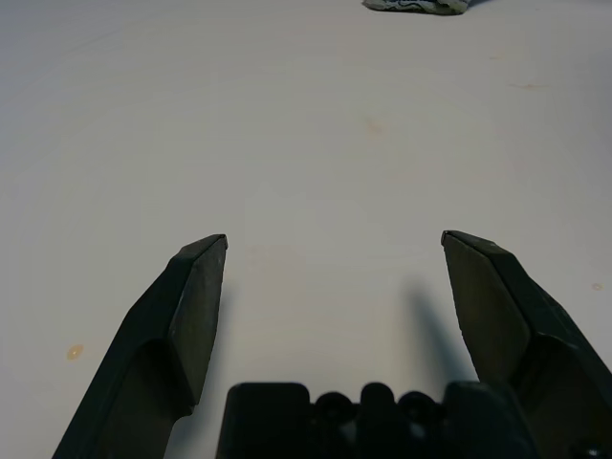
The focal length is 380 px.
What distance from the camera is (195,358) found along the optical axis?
91 mm

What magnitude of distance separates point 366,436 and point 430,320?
10.1cm

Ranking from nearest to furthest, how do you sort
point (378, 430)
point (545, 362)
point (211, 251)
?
1. point (378, 430)
2. point (545, 362)
3. point (211, 251)

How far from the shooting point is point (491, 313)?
0.307 feet

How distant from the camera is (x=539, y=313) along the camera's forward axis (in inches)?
3.16

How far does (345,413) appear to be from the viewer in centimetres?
6.1

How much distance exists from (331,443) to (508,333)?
5.2 centimetres

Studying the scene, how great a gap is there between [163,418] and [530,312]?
8.3 cm

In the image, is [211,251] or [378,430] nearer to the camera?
[378,430]

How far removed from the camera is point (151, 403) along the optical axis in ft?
0.26

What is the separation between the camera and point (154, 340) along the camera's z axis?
2.97 inches

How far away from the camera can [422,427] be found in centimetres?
5.6

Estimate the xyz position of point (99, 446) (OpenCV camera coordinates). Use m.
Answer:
(-0.033, 0.035, 0.060)

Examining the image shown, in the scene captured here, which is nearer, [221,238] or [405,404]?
[405,404]

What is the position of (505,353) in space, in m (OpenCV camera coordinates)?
(0.045, 0.028, 0.086)

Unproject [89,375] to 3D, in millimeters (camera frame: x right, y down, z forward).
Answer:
(-78, 52, 136)

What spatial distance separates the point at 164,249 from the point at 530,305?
154mm

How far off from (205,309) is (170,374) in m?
0.02

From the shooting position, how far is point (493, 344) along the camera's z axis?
0.09 m

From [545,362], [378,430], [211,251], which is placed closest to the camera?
[378,430]

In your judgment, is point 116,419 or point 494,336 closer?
point 116,419

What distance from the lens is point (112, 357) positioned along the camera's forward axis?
72 millimetres
